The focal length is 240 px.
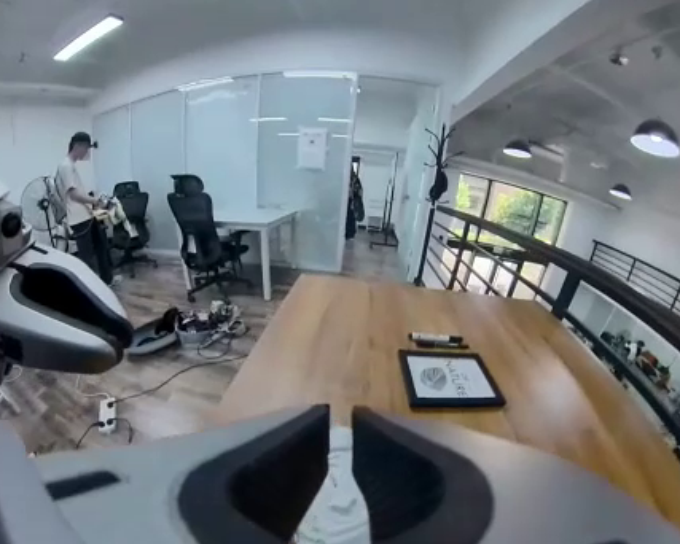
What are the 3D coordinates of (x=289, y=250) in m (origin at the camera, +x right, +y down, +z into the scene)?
(-0.658, -0.281, 3.067)

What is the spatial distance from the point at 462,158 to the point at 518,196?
2326mm

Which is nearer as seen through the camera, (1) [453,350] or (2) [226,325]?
(1) [453,350]

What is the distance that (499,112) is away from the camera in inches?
155.76

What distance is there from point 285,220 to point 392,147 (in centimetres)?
340.6

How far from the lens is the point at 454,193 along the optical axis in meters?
5.241

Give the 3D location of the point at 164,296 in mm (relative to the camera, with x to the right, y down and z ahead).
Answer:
(-1808, 230, 2165)

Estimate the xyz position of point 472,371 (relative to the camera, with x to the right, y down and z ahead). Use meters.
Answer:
(0.298, 0.221, 0.470)

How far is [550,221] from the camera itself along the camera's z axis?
18.361ft

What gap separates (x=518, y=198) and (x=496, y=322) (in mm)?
6963

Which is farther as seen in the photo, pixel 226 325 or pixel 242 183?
pixel 242 183

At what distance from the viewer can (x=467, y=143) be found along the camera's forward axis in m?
4.513

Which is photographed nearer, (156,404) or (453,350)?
(453,350)

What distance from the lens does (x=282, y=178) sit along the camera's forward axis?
9.100 feet

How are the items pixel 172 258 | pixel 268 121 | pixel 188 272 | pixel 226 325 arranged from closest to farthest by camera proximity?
pixel 226 325, pixel 188 272, pixel 268 121, pixel 172 258

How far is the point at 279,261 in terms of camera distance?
123.11 inches

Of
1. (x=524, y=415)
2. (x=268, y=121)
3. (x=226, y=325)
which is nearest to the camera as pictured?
(x=524, y=415)

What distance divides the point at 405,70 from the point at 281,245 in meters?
2.535

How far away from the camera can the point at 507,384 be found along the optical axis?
44.0 cm

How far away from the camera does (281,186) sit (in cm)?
280.7

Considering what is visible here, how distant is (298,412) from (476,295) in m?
0.958

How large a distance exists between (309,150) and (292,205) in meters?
0.688

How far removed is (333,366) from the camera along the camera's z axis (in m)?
0.486
